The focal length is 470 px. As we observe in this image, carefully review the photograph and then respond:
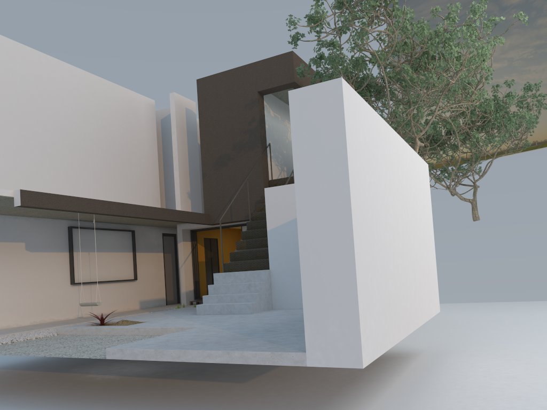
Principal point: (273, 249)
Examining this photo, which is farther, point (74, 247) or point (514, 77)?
point (514, 77)

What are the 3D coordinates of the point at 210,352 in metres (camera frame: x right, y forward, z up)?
(-0.59, 4.42, -0.97)

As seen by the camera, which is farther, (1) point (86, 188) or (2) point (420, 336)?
(1) point (86, 188)

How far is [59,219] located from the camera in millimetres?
10199

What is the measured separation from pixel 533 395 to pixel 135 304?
31.2 ft

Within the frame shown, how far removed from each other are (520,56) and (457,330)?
14.4 metres

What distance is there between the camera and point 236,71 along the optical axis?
455 inches

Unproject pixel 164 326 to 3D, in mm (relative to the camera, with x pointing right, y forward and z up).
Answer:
(-1596, 6889, -1124)

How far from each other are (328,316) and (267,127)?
336 inches

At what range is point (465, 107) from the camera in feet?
47.7

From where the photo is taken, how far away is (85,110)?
11.1 meters

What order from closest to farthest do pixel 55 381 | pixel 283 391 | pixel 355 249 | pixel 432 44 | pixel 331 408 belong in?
pixel 355 249 → pixel 331 408 → pixel 283 391 → pixel 55 381 → pixel 432 44

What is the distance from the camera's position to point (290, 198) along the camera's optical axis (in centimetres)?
851

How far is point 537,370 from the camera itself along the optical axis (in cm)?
591

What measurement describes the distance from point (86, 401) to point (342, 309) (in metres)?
3.76

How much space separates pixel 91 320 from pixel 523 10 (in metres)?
19.6

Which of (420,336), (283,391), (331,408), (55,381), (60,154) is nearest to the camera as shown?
(331,408)

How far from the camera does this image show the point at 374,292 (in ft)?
13.8

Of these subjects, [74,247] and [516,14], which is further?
[516,14]

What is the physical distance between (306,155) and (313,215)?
0.52 meters

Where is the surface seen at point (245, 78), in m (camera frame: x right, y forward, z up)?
(-0.68, 11.45, 4.15)

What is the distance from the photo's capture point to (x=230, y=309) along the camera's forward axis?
8.17 metres

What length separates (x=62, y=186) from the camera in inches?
409
